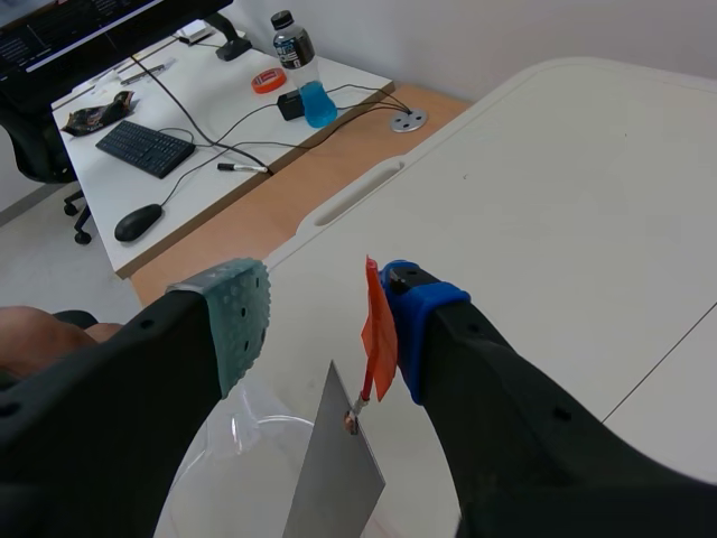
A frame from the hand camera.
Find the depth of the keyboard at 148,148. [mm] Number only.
1067
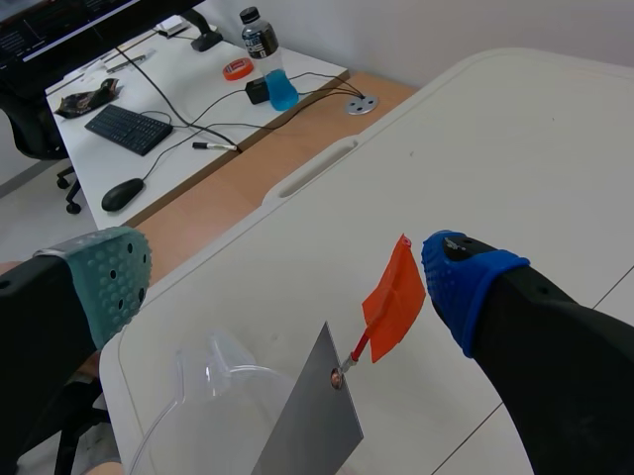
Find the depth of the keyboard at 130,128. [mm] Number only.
1073
